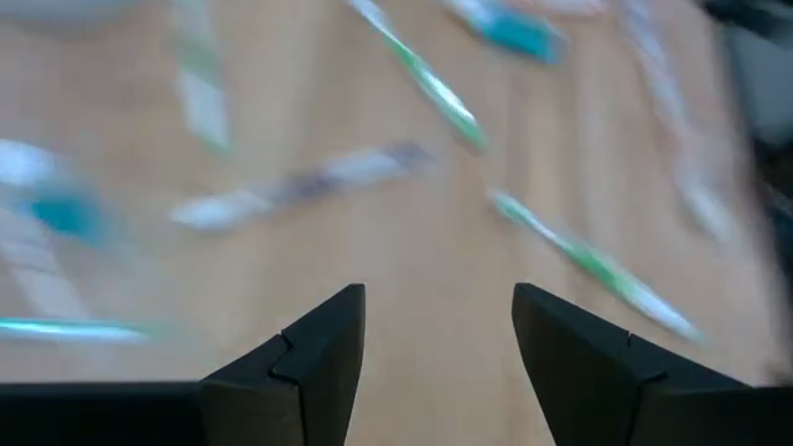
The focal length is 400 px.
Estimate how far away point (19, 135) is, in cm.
28.3
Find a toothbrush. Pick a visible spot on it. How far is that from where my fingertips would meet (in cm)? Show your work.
Where the fingertips would meet: at (436, 297), depth ≈ 11.0 cm
Toothbrush: at (596, 264), depth ≈ 31.3 cm
Ahead = object depth − fingertip depth = 31.3 − 11.0 = 20.3 cm
Right of the fingertips ≈ 14.4 cm
Down from the fingertips ≈ 1.0 cm
Straight-line distance = √(ahead² + right² + down²) = √(20.3² + 14.4² + 1.0²) = 24.9 cm
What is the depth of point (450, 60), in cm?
36.5
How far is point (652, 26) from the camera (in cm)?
42.0
